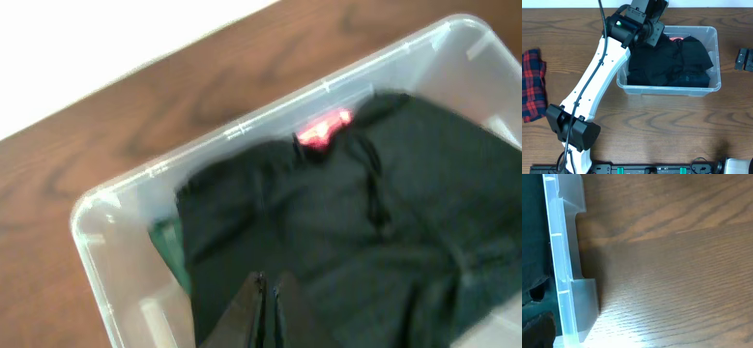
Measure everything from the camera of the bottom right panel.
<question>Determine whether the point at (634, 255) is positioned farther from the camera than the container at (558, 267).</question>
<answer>Yes</answer>
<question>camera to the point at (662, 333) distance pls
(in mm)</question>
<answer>About 313 millimetres</answer>
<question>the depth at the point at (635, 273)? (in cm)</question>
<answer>About 31.6 centimetres</answer>
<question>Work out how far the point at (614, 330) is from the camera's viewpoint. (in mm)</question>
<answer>About 321 millimetres</answer>
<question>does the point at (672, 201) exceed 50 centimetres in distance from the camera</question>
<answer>No</answer>
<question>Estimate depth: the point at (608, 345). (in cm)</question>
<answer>About 32.3 centimetres</answer>
